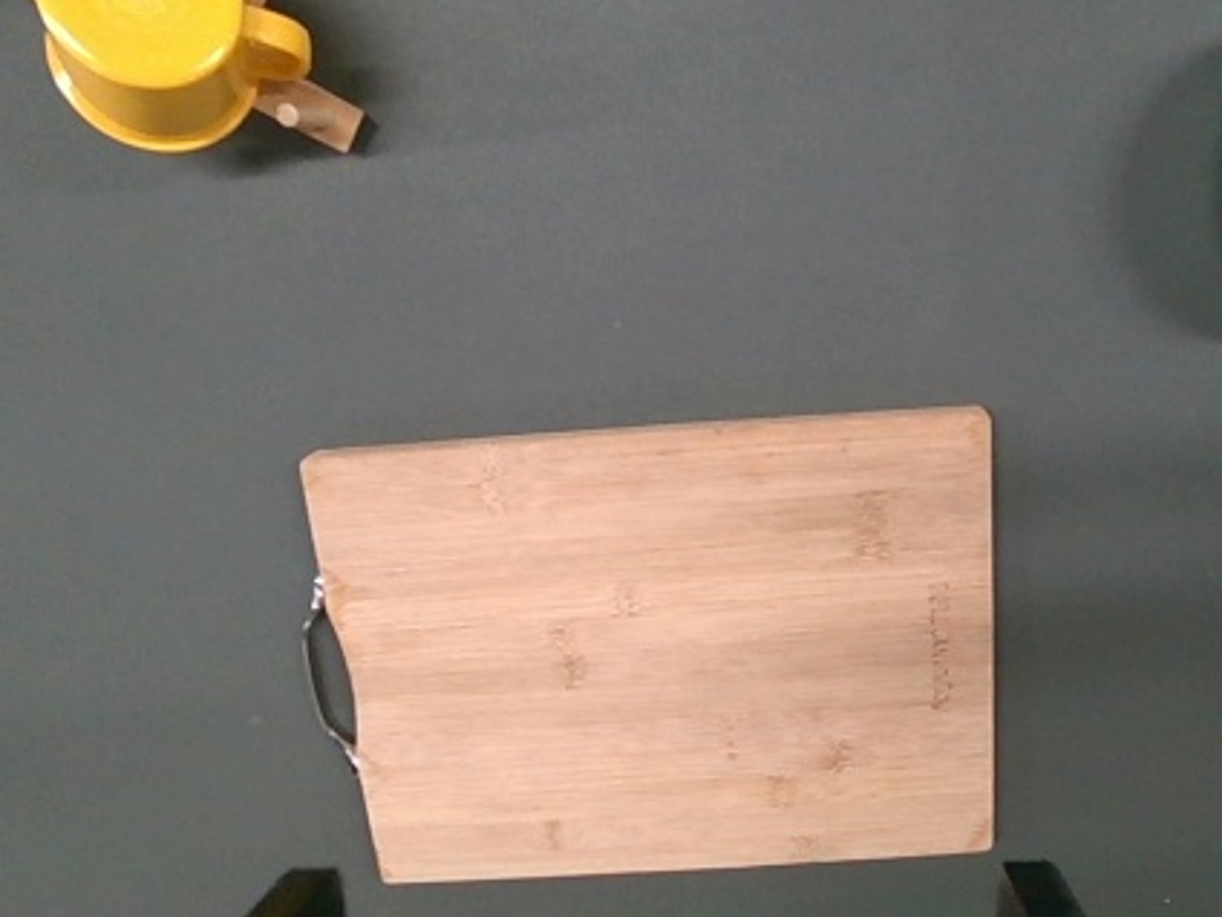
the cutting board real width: 12.8 in
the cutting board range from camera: 22.0 in
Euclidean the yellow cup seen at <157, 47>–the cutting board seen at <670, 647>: 13.1 in
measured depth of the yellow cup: 15.5 in
